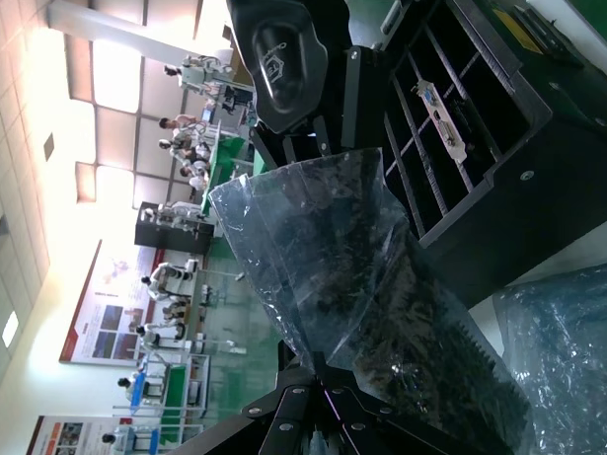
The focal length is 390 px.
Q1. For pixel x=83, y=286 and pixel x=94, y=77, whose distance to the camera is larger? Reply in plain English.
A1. Of the two, pixel x=83, y=286 and pixel x=94, y=77, the farther is pixel x=83, y=286.

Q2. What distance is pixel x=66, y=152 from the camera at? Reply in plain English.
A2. As far as I can tell, pixel x=66, y=152 is 23.0 ft from the camera.

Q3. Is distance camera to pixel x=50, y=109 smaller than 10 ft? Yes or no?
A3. No

